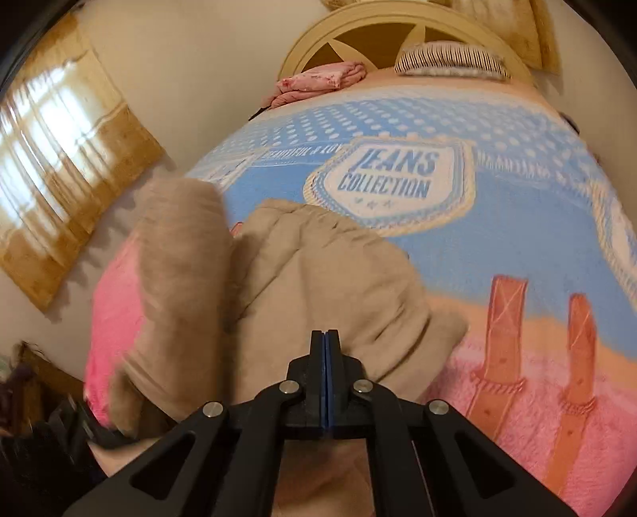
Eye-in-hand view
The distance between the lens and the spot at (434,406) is 6.2 centimetres.
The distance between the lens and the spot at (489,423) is 15.9 centimetres.
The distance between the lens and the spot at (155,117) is 125.2 centimetres.
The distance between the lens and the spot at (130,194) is 130.3 centimetres.
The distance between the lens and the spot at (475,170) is 34.6 centimetres.
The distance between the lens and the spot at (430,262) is 28.9 centimetres.
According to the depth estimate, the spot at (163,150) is 138.6 centimetres from the camera.
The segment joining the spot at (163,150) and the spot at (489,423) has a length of 211.2 centimetres.
